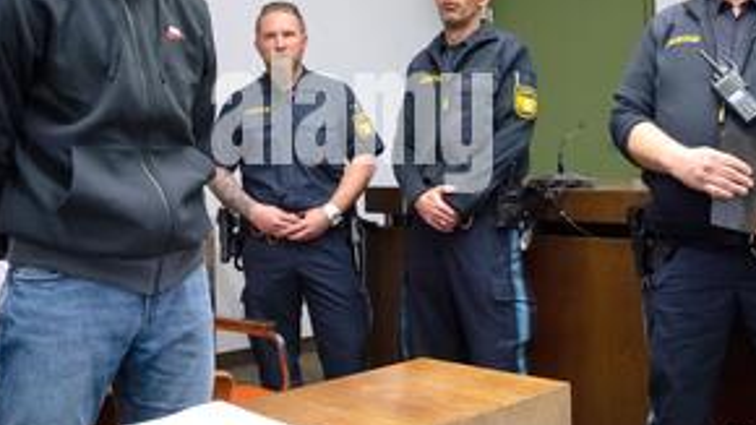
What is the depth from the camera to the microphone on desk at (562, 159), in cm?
256.2
